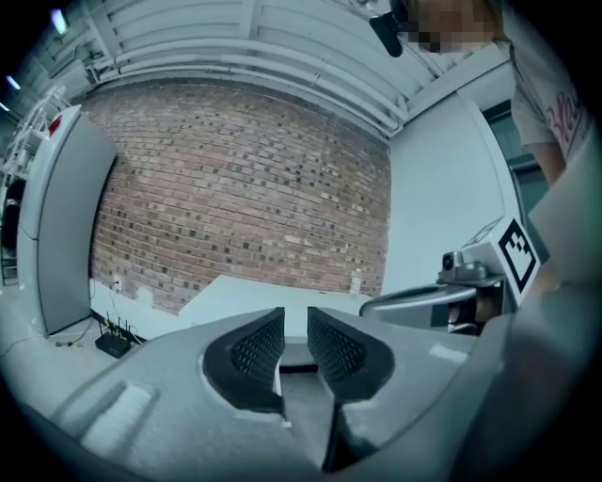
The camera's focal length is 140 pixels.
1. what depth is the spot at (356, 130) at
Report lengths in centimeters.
Close to 131.7 cm.
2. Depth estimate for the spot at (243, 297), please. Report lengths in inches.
That's 24.4 in.
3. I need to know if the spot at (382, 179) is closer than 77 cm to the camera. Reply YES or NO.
NO
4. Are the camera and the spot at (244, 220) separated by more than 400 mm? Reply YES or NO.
YES
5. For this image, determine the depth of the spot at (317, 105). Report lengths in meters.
The camera is 1.187 m from the spot at (317, 105).
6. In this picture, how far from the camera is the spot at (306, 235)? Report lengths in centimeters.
It's 107.2 cm away.
